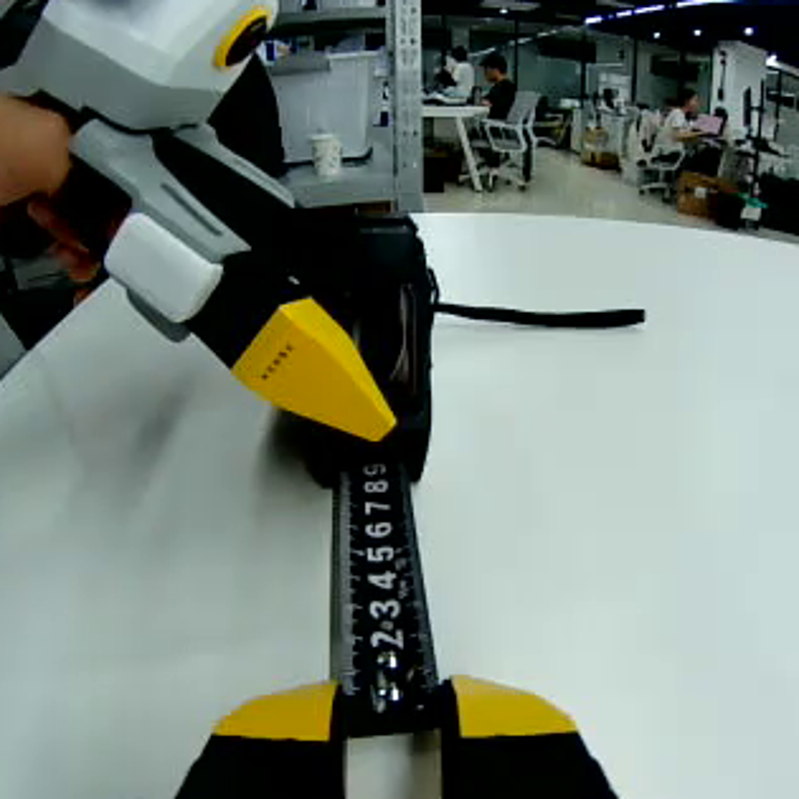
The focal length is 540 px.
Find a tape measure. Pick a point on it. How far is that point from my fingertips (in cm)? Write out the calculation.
Where the fingertips would meet: pixel (419, 675), depth ≈ 12.5 cm
Tape measure: pixel (384, 663), depth ≈ 12.2 cm
Forward = object depth − fingertip depth = 12.2 − 12.5 = -0.3 cm
Right of the fingertips ≈ -0.9 cm
Down from the fingertips ≈ -0.5 cm
Straight-line distance = √(forward² + right² + down²) = √((-0.3)² + (-0.9)² + (-0.5)²) = 1.1 cm
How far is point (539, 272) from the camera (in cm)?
38.3
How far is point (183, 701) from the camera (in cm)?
12.6
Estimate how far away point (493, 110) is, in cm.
397.9
